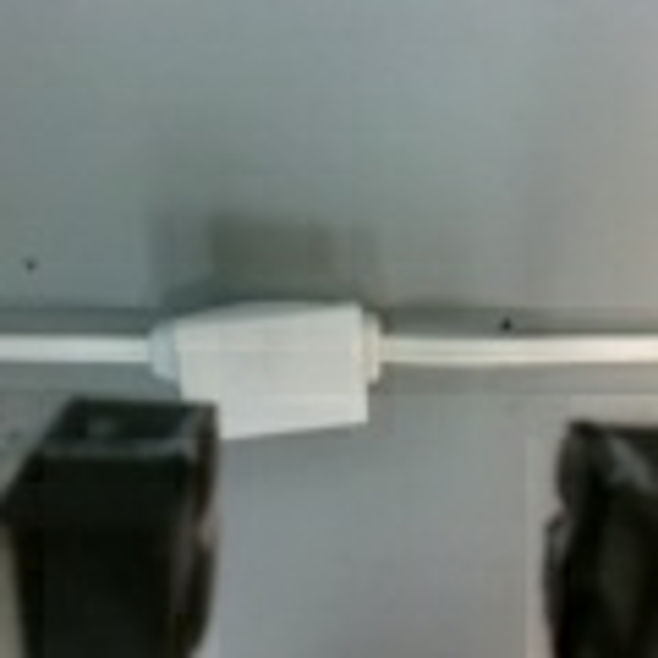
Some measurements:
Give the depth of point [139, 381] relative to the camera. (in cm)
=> 22.7
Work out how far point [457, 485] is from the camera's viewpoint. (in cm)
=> 23.7
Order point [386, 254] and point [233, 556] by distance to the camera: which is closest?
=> point [386, 254]
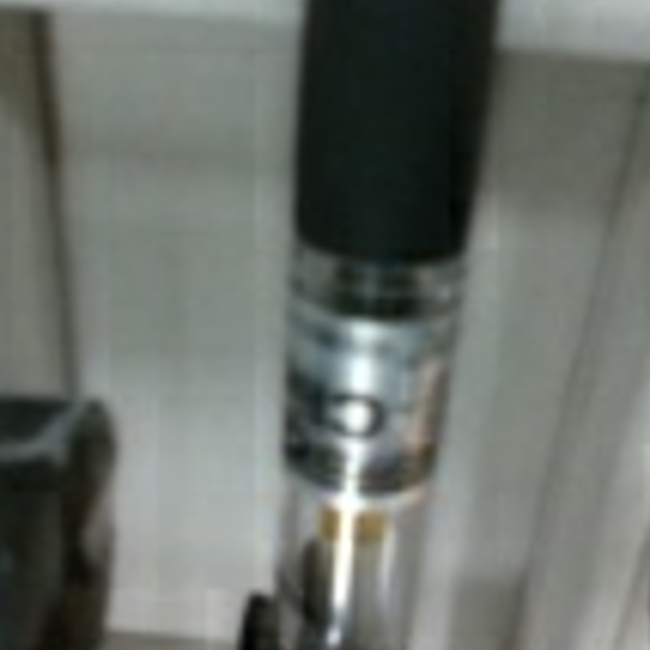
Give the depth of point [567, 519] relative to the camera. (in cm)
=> 8.8
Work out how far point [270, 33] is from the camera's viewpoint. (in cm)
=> 7.6
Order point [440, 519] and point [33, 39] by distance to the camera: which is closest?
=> point [33, 39]
